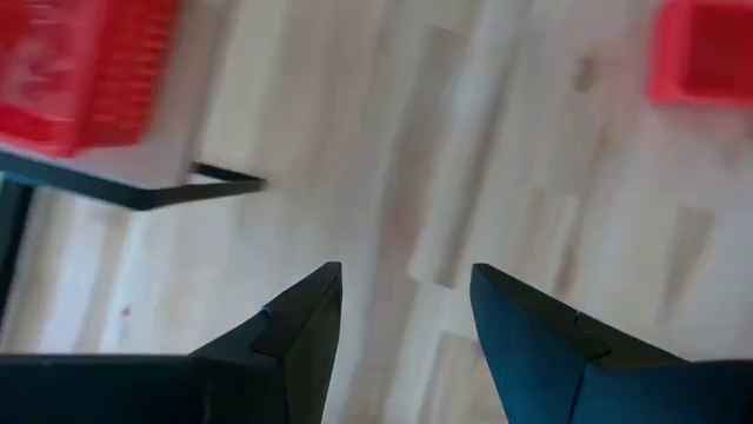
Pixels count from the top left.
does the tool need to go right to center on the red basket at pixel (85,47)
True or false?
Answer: false
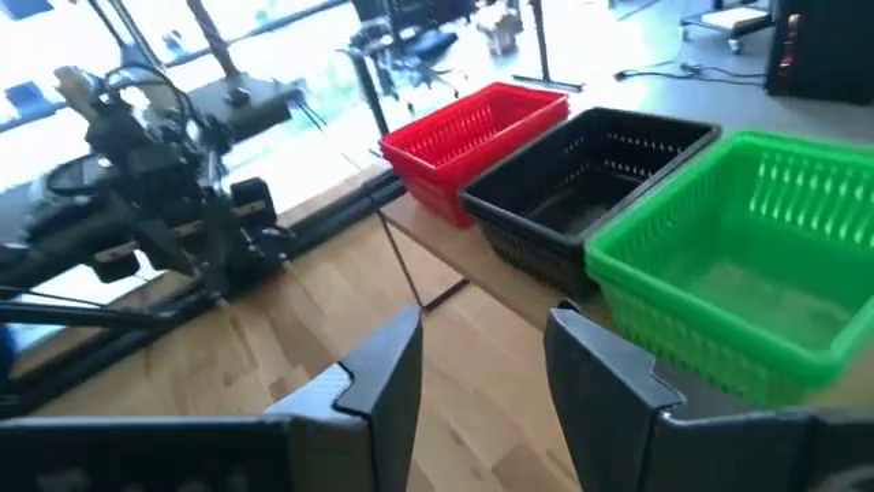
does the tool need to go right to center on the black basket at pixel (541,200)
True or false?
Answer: true
